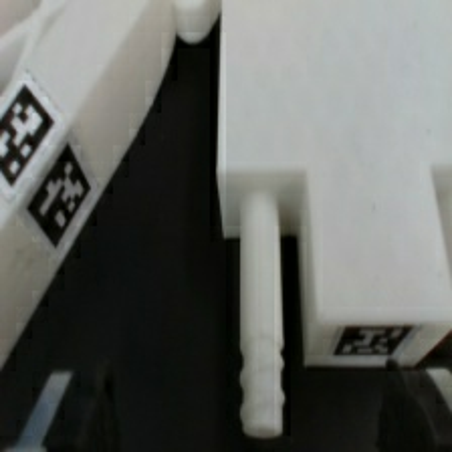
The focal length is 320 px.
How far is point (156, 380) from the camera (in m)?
0.123
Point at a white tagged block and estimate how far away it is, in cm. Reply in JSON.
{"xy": [337, 111], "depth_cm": 11.5}
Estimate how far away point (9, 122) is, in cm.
12.4
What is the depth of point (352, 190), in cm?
10.7
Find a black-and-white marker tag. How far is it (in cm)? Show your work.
Pixel: (364, 342)
Edge pixels: (340, 342), (400, 342)
Apparent span = 400 − 340 = 60 px
Real span ≈ 2.0 cm
Depth = focal length × real span / apparent span = 320 × 2.0 / 60 = 10.7 cm
